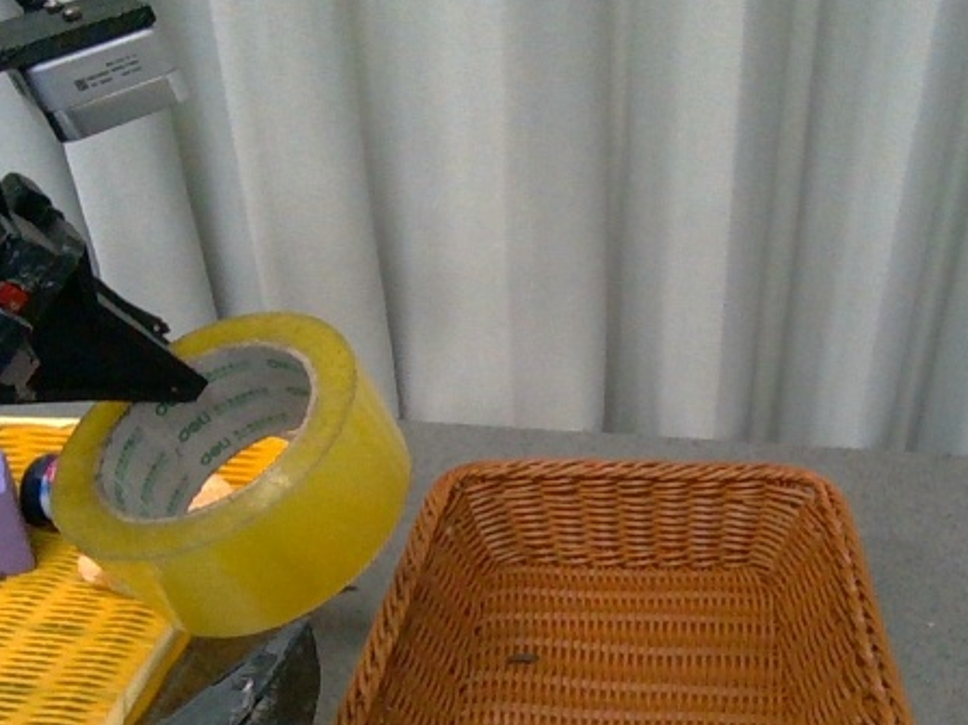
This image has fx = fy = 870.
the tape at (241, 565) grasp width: 10.5 cm
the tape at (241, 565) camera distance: 27.6 cm
